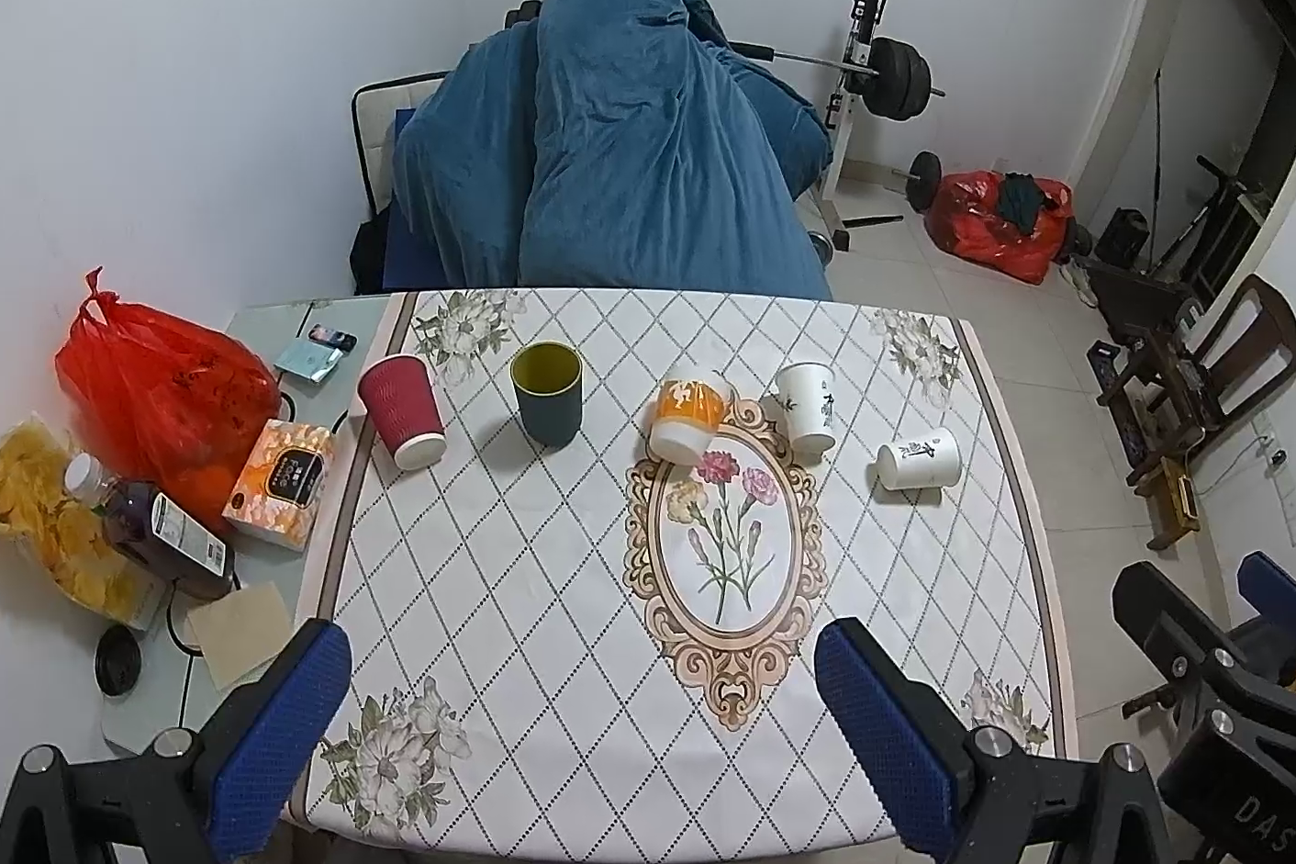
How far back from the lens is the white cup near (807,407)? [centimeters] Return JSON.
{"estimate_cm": 57.8}
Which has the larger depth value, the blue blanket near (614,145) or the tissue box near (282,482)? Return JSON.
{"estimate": "blue blanket"}
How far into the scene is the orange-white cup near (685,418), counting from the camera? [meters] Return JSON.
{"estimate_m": 0.562}
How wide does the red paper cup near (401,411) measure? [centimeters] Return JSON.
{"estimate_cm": 7.4}
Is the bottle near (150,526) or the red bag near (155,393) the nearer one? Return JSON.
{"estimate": "bottle"}
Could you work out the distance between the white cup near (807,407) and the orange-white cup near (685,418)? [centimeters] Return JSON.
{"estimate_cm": 14.3}
